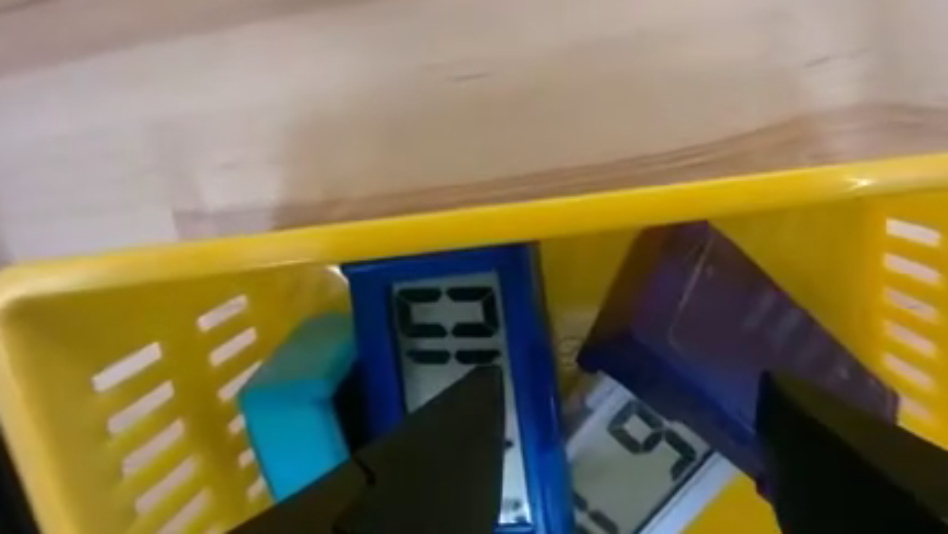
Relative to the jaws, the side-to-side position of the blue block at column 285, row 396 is 56 mm to the left.
